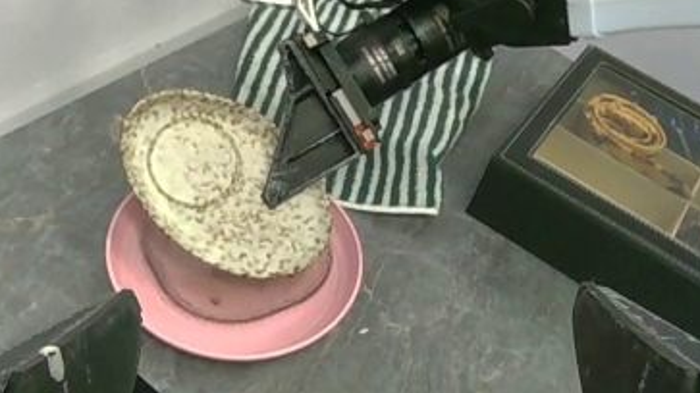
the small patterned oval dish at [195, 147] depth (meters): 0.56
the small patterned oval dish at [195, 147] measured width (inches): 4
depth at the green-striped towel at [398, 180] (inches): 27
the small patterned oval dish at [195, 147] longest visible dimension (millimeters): 164
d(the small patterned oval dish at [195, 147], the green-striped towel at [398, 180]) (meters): 0.20
